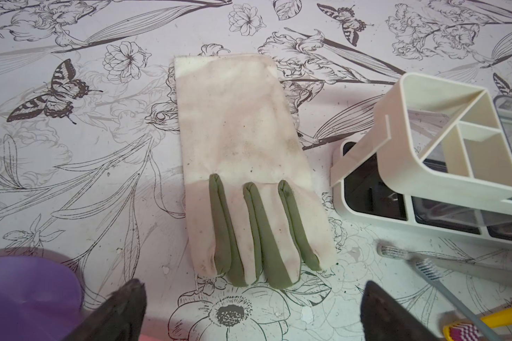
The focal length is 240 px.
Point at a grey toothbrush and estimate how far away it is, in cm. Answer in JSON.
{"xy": [452, 295], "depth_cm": 22.3}
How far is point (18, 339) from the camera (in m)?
0.17
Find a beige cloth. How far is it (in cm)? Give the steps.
Pixel: (242, 136)
Edges: (246, 54), (263, 273)
Span in the image = sqrt((263 - 246)^2 + (273 - 54)^2) = 220 px
True span: about 24.0 cm
Depth = focal length * true span / span in the image = 240 * 24.0 / 220 = 26.2 cm
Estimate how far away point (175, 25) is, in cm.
32.5
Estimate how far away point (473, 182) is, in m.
0.14
